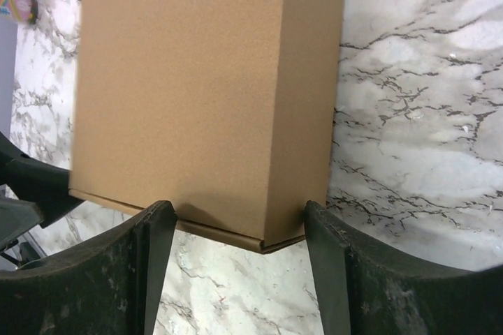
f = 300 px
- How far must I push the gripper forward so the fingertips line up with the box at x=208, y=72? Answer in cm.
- 5.0 cm
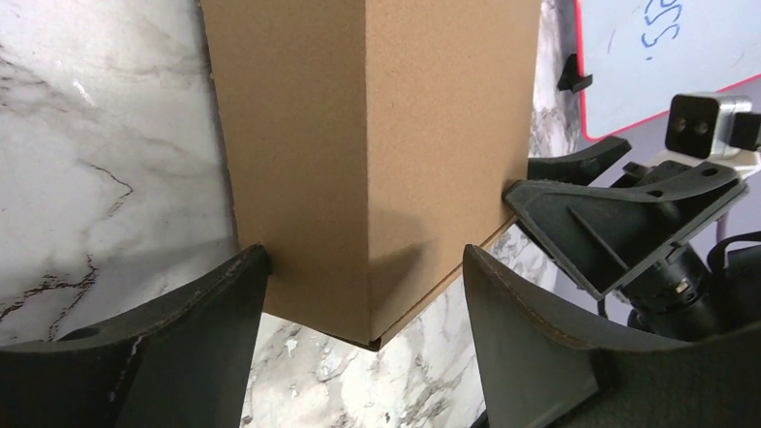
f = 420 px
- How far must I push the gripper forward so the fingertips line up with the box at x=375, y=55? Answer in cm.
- 2.2 cm
